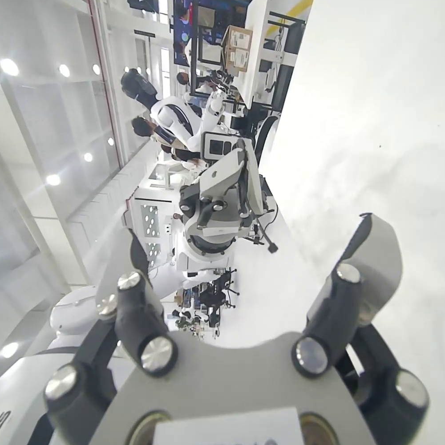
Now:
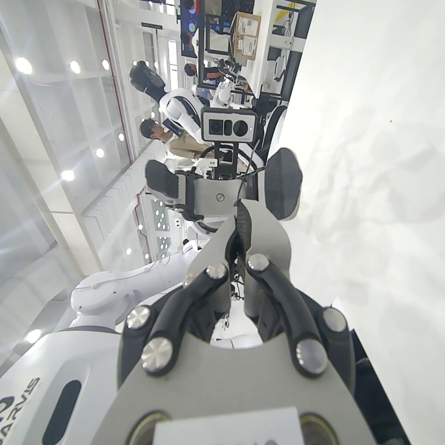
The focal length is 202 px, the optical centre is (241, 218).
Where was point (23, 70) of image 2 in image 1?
[9, 71]
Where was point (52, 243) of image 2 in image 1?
[34, 250]
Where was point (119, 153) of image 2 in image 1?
[109, 158]
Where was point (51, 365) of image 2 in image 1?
[24, 395]
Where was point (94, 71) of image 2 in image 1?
[84, 75]
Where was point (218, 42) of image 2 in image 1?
[210, 52]
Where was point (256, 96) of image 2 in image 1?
[248, 107]
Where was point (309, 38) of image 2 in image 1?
[300, 57]
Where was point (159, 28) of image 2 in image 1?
[152, 36]
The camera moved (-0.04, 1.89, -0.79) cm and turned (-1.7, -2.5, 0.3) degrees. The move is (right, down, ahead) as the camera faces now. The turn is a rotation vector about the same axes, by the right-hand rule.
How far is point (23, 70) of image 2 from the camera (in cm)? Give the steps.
Match in image 1: (9, 71)
Lens distortion: too large to triangulate
Depth ≈ 291.5 cm
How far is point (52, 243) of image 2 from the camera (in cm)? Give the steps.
Match in image 1: (34, 250)
Lens distortion: too large to triangulate
Depth ≈ 388.9 cm
